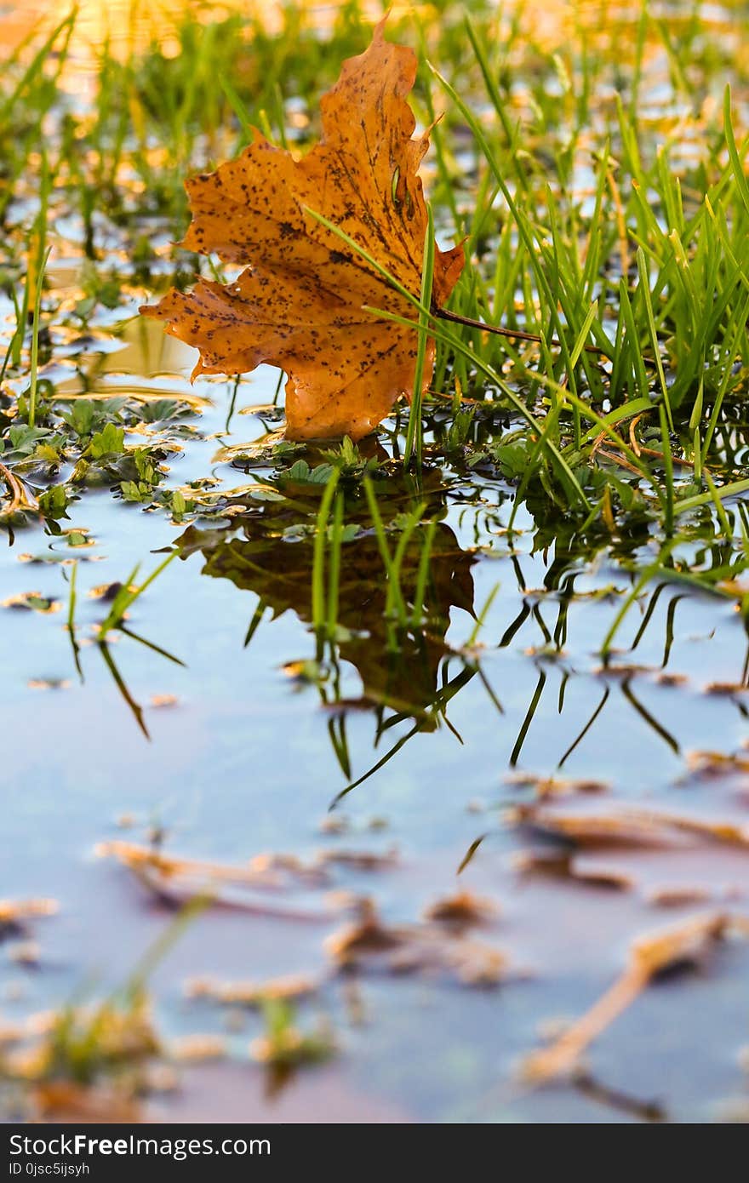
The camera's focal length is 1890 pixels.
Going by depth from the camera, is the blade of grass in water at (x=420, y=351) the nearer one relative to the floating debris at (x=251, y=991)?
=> No
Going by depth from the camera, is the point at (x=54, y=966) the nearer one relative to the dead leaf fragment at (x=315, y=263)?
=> Yes
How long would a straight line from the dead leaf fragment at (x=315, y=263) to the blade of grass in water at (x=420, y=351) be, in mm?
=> Looks like 42 millimeters.
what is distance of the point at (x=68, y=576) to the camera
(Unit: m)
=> The point at (x=68, y=576) sits about 0.471 meters away.
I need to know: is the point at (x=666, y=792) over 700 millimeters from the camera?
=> No
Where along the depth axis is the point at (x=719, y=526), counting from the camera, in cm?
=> It's about 48.5 centimeters away.
